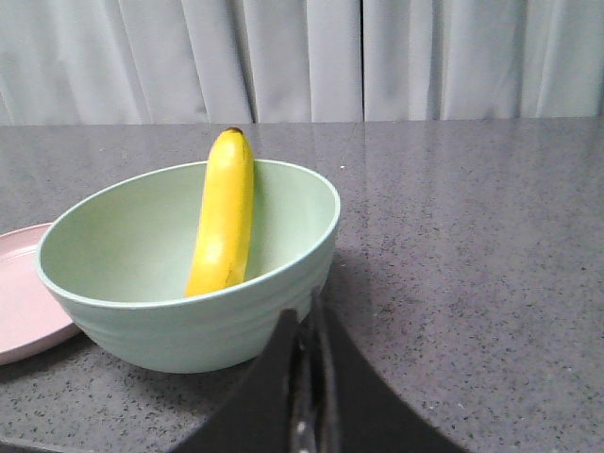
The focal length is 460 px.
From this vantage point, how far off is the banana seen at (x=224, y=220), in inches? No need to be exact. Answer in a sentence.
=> The banana seen at (x=224, y=220) has a depth from the camera of 14 inches.
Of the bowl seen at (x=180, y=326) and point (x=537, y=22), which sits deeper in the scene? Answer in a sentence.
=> Between the bowl seen at (x=180, y=326) and point (x=537, y=22), the object deeper in the scene is point (x=537, y=22).
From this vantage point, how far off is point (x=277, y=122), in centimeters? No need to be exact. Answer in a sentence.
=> From the viewpoint of this photo, point (x=277, y=122) is 83 centimeters away.
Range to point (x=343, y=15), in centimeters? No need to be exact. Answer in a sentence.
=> Point (x=343, y=15) has a depth from the camera of 72 centimeters.
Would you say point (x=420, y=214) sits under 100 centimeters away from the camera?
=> Yep
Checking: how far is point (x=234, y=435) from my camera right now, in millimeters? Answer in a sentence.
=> Point (x=234, y=435) appears at a camera distance of 65 millimeters.
